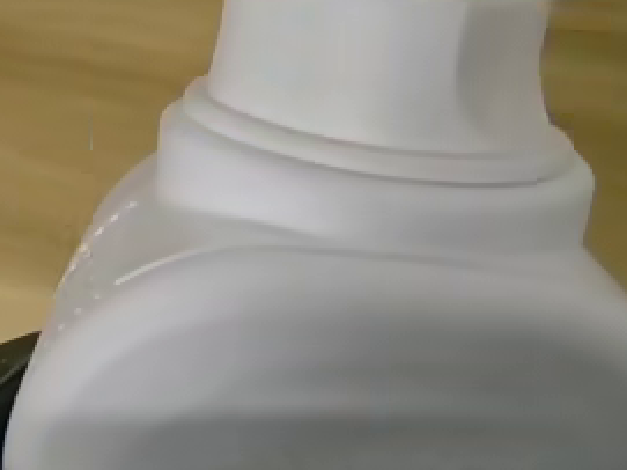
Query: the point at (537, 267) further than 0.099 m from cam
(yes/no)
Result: no
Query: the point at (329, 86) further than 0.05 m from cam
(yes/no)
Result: yes
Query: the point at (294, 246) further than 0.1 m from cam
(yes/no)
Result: no
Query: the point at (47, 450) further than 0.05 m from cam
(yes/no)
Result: yes
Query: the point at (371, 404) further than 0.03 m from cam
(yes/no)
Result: yes
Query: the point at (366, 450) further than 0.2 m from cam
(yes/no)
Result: no
